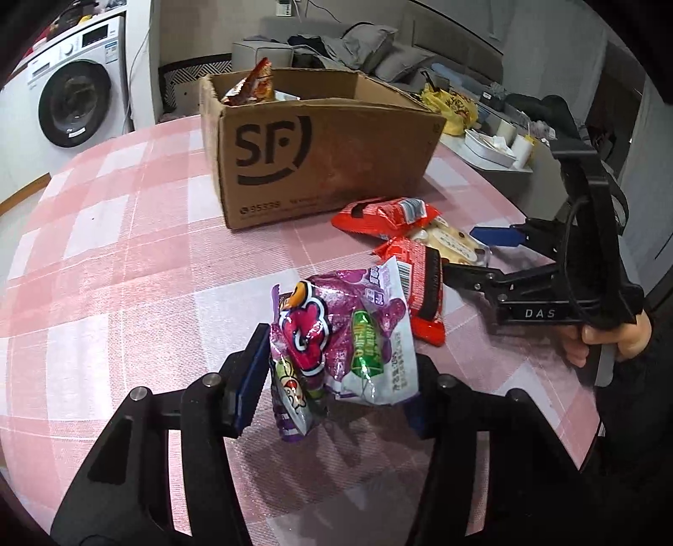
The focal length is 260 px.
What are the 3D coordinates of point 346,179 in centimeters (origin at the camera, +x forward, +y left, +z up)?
(27.5, -2.1, 9.3)

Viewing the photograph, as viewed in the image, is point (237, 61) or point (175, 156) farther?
point (237, 61)

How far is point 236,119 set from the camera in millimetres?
171

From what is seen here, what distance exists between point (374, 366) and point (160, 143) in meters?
0.53

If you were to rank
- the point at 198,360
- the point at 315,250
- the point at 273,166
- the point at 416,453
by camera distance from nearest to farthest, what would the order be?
the point at 416,453 < the point at 198,360 < the point at 273,166 < the point at 315,250

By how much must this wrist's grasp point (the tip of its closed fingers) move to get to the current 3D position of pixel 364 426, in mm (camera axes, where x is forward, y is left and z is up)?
(29, -27, -83)

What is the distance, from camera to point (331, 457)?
0.14 m

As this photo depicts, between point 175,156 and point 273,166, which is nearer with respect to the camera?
point 273,166

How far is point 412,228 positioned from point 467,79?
313.0cm

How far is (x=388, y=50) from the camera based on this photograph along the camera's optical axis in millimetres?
1623

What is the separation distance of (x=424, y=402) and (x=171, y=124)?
64.9 cm

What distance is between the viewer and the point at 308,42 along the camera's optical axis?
147.1cm

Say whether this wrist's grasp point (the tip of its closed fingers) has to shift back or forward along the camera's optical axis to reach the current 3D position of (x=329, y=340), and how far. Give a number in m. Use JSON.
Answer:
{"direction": "back", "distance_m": 0.028}

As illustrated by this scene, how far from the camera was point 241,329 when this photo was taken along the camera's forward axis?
205 mm

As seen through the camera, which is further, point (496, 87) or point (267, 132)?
point (496, 87)

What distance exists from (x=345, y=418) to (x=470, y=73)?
4292 millimetres

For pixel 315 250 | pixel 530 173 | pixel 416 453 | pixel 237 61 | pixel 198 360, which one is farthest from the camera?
pixel 237 61

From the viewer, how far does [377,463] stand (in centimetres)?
14.1

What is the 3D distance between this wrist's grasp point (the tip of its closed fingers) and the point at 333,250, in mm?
146

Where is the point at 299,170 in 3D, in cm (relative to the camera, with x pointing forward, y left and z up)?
(23.9, 2.7, 9.0)

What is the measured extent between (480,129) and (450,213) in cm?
156.0

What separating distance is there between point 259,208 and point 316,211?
7.0cm

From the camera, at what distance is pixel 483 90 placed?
222.6 cm

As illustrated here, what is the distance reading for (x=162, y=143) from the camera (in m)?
0.39

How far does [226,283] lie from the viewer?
0.23 meters

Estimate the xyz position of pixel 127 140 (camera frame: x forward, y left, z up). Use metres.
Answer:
(0.396, 0.445, 0.274)

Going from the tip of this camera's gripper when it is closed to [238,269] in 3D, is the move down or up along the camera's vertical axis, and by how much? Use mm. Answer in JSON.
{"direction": "up", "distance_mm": 29}
